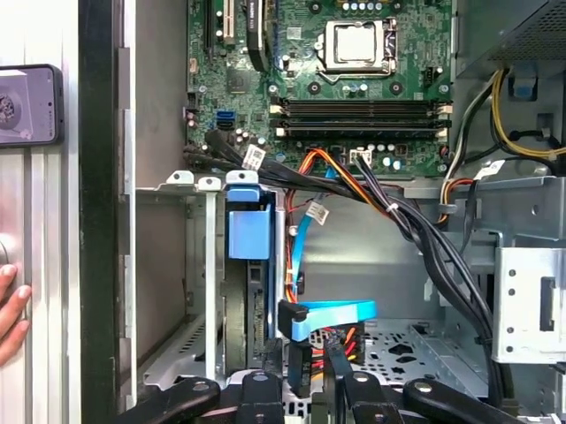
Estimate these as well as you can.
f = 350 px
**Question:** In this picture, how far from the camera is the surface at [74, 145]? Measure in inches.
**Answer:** 14.0 inches

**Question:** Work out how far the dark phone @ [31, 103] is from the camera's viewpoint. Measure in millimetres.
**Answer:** 342 millimetres

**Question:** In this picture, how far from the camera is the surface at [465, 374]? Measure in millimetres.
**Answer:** 243 millimetres

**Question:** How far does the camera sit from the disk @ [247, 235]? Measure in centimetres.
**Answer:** 19.2 centimetres

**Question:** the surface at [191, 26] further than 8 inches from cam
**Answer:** yes

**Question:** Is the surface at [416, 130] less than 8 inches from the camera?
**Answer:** no

